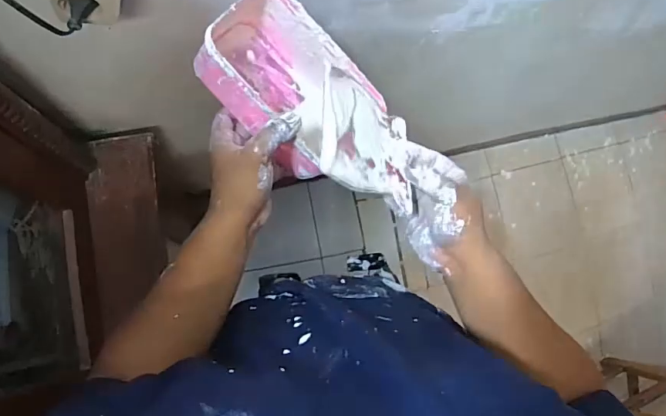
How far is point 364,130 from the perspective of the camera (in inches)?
15.92

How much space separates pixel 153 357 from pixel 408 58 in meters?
0.615

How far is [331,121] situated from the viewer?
1.222 feet

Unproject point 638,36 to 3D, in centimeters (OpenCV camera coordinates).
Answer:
(72.9, -36.1, 88.3)

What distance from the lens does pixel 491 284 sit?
1.319ft

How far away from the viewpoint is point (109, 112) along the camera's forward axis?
0.733 meters

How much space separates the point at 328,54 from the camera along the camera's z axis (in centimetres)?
47.1

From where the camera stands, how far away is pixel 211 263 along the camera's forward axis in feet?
1.348

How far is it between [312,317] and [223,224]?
11.4 centimetres

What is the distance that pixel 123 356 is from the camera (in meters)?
0.389

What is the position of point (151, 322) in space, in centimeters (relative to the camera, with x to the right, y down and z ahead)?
(-16.0, 10.7, 39.9)

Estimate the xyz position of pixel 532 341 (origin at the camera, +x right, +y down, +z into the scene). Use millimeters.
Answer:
(186, 125, 399)

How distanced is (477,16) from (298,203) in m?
0.884

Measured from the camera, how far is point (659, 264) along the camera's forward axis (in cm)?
163.8

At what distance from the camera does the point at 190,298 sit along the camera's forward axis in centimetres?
40.3
